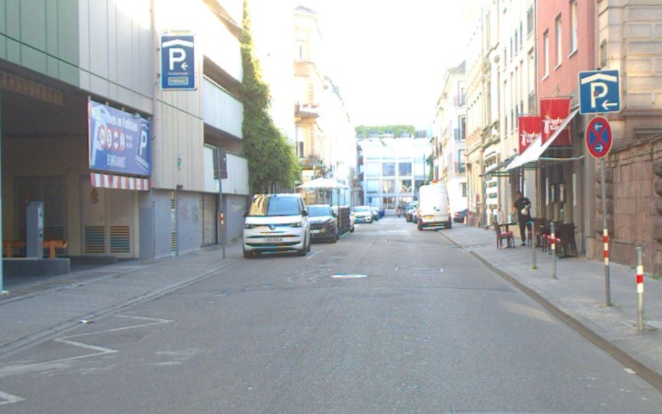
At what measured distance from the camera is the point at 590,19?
25.9 m

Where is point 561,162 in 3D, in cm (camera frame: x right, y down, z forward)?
(685, -126, 3142)

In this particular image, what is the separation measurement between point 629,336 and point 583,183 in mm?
16469

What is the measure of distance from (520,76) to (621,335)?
1205 inches

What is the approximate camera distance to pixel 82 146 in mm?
31334

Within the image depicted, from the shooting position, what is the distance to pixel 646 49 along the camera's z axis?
936 inches

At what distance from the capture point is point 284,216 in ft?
108

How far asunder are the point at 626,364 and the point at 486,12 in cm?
4678

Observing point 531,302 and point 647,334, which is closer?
point 647,334

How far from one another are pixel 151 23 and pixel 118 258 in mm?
6585

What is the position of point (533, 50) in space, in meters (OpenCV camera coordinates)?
(7.20, -5.30, 37.55)

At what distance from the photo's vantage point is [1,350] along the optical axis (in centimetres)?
1272

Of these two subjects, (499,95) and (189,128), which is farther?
(499,95)

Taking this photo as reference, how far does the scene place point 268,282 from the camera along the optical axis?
70.3 feet

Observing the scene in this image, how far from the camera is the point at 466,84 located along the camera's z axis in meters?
73.3

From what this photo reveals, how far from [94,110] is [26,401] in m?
16.9

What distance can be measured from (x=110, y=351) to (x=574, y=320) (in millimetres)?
6246

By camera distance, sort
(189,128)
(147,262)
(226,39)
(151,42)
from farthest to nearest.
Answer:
(226,39) → (189,128) → (151,42) → (147,262)

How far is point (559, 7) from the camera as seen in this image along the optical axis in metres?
30.8

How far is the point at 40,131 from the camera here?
3121 cm

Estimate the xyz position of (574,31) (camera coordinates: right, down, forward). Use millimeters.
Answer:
(6629, -4556, 28713)

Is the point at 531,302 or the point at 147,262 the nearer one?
the point at 531,302

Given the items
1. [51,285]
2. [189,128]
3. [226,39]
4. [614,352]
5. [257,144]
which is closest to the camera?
[614,352]
